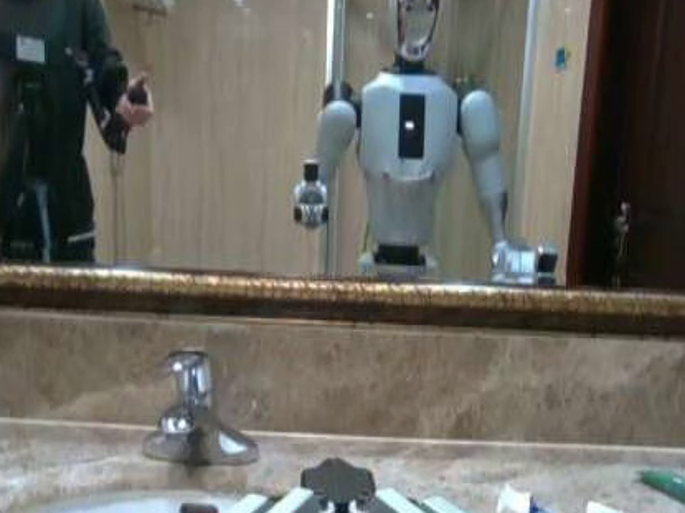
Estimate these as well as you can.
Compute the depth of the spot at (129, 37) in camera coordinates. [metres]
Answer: Close to 2.724 m.
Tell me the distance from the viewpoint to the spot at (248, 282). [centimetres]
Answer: It's 75.0 cm away.
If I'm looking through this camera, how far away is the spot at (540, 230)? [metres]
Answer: Roughly 2.298 m.
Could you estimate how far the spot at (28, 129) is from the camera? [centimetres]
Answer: That's 142.7 cm.
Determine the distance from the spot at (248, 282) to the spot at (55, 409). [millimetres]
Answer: ~319 mm
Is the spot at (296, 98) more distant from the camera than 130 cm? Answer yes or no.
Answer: Yes.
